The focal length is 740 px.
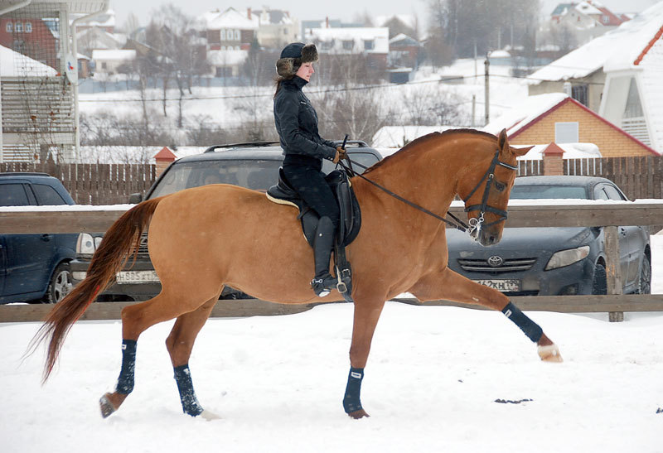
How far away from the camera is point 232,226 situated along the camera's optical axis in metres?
5.08

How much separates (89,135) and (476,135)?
55.1m

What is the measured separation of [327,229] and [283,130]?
0.75m

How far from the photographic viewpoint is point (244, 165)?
27.5 feet

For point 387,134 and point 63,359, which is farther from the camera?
point 387,134

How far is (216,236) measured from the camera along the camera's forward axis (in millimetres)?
5074

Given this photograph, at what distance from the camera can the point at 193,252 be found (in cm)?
504

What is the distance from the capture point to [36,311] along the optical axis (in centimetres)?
815

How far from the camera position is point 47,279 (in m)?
9.66

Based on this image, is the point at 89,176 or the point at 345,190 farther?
the point at 89,176

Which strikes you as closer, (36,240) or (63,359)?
(63,359)

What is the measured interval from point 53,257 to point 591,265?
22.2 ft

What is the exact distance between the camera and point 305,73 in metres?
5.08

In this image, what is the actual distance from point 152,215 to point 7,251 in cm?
473

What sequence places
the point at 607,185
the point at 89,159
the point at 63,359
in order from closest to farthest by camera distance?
the point at 63,359 < the point at 607,185 < the point at 89,159

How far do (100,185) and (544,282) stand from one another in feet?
60.4

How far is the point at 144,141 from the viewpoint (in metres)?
52.0

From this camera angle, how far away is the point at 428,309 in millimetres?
8281

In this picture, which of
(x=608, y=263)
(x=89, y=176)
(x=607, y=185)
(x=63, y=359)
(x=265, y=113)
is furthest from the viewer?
(x=265, y=113)

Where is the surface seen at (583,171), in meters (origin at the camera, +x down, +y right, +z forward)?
(-1.71, 7.77, 22.67)

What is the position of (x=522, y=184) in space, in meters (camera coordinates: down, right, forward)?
(-0.58, 2.64, 10.16)

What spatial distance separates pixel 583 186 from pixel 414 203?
5.50 m

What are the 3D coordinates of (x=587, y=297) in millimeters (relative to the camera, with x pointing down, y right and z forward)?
(779, 2795, 8055)
